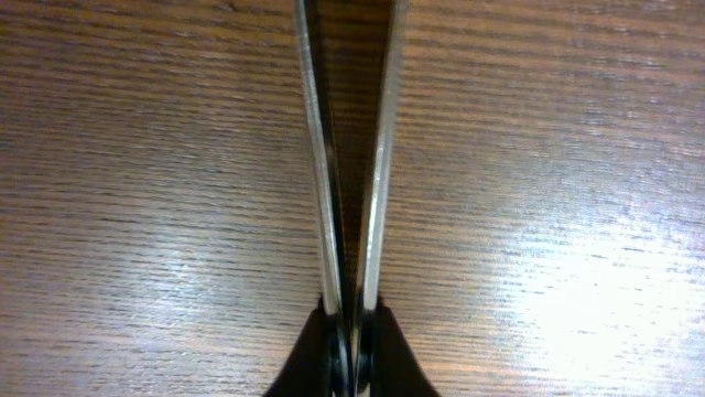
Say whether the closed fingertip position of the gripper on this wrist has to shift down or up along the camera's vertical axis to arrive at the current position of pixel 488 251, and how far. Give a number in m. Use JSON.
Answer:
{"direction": "up", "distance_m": 0.021}

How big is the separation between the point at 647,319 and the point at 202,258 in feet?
0.393

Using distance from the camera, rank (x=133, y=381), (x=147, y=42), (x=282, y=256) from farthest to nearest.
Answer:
(x=133, y=381)
(x=282, y=256)
(x=147, y=42)

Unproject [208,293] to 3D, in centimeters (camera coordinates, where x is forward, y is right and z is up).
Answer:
(9.5, -3.9, -2.5)

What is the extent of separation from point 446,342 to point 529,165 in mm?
54

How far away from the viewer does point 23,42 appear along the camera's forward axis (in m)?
0.070

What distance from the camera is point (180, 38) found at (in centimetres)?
6.9

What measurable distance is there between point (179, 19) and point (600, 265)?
11.0 cm

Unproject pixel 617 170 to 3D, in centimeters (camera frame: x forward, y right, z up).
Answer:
(7.9, 5.9, 0.6)

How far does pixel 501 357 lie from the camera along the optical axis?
10.3 cm

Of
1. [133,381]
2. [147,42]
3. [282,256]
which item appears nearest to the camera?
[147,42]

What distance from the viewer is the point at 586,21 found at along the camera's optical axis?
0.218 ft

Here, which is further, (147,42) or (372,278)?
(372,278)

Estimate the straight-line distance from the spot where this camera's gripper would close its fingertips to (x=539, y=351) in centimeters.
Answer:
5.6

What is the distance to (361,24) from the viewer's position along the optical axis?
0.067 m

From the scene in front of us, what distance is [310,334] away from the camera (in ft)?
0.247

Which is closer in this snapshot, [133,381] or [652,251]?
[652,251]

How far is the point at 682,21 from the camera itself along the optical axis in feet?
0.217

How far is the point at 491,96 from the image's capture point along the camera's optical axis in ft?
0.238

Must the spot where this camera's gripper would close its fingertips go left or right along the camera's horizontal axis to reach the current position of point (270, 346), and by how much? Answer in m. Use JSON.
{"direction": "left", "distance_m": 0.023}

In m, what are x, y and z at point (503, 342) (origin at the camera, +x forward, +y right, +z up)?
(0.101, 0.043, -0.040)

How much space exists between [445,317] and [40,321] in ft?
0.374

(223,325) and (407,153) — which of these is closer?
(407,153)

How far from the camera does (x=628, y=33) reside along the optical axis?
0.067m

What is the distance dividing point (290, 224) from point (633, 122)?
78mm

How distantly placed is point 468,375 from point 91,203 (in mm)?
112

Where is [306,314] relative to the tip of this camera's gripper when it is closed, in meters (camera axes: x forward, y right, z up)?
(0.003, -0.012, 0.002)
